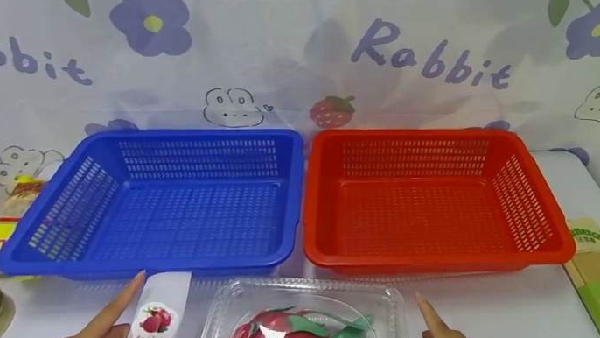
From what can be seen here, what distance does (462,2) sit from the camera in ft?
1.57

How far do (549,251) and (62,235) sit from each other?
65.7 cm

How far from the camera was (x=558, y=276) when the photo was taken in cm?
55.8

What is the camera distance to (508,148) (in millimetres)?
632

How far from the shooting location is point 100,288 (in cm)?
63.3

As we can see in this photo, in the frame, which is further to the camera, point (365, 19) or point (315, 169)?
point (315, 169)

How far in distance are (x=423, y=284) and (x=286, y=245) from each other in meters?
0.21

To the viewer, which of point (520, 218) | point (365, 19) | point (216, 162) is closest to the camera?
point (365, 19)

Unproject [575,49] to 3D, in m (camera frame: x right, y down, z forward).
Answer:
(0.409, -0.195, 0.533)

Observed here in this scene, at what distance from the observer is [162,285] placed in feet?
1.64

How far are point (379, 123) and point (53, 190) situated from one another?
482 mm

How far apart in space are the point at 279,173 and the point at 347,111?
0.578ft

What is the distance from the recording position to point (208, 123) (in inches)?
27.11

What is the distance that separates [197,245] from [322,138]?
0.26m

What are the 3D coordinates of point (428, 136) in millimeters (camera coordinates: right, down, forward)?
(212, -58, 648)

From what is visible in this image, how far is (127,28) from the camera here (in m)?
0.57

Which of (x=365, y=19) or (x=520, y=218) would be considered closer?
(x=365, y=19)

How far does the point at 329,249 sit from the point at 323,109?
0.24 meters

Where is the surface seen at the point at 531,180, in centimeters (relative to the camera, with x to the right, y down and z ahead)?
(34.4, 2.1, 56.6)

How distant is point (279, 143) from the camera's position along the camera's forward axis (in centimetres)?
68.3

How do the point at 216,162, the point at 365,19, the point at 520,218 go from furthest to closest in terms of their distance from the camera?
the point at 216,162, the point at 520,218, the point at 365,19

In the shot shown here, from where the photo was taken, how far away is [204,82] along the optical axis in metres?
0.62
